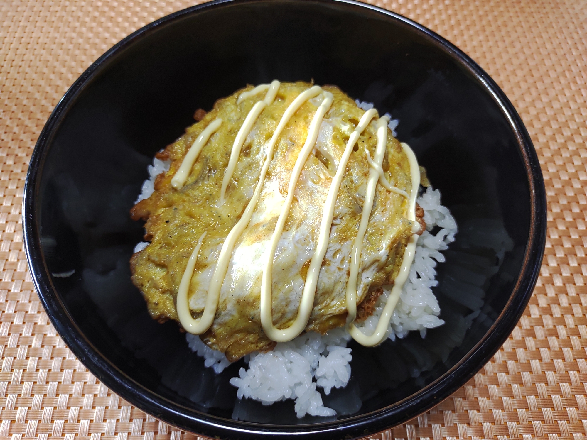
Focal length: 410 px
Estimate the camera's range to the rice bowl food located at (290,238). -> Around 13.8 cm.
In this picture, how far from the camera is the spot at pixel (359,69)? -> Around 18.1 cm.
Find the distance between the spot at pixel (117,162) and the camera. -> Around 16.6 cm.
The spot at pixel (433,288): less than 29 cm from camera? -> Yes.
